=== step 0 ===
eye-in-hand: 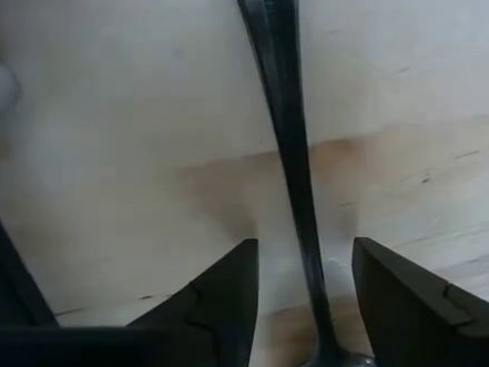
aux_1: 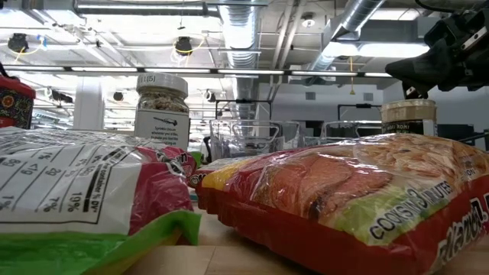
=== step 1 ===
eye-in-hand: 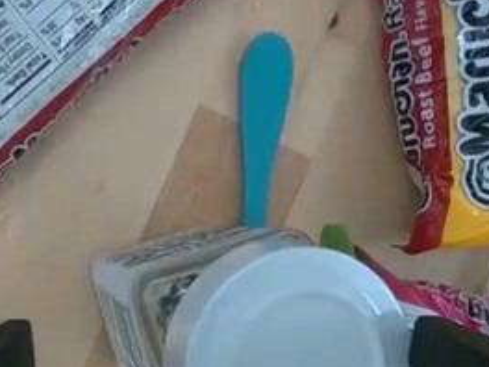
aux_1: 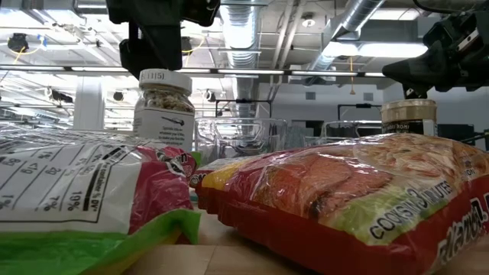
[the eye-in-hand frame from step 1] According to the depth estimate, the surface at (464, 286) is 24.3 centimeters from the camera.
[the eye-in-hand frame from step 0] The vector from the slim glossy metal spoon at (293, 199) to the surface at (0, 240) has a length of 8.5 centimeters.
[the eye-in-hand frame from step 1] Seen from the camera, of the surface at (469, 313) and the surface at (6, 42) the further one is the surface at (469, 313).
